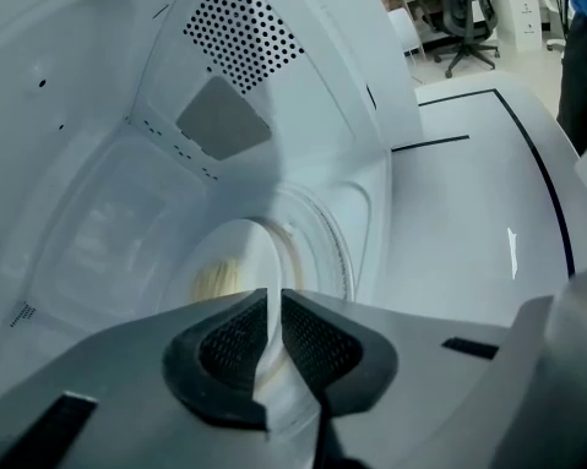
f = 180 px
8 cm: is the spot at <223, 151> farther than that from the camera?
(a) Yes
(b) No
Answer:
(a)
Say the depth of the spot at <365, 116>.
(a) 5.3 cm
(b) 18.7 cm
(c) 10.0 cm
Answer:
(c)
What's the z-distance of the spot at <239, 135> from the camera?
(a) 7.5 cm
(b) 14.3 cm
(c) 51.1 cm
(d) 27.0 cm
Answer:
(b)
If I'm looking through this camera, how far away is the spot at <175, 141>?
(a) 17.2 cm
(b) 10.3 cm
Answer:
(a)
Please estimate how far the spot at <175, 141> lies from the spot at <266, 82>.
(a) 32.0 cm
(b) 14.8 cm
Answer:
(b)
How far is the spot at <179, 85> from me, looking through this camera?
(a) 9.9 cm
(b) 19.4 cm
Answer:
(a)
